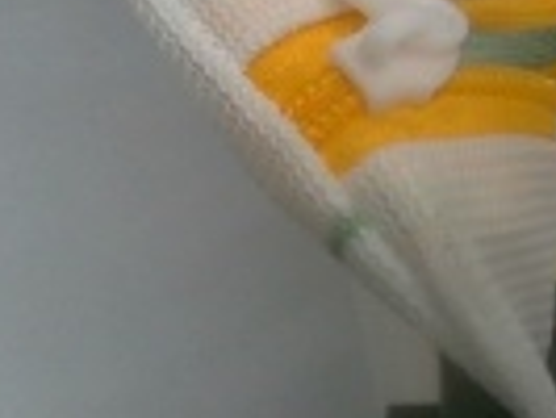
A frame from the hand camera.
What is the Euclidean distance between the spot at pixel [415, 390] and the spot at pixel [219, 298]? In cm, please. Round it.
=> Roughly 3 centimetres
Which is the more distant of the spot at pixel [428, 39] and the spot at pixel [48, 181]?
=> The spot at pixel [48, 181]
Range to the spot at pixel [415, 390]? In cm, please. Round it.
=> Roughly 11 centimetres
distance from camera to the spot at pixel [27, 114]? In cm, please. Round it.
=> Roughly 12 centimetres
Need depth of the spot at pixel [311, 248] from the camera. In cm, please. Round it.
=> Roughly 12 centimetres
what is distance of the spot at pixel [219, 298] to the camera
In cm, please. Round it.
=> Roughly 12 centimetres
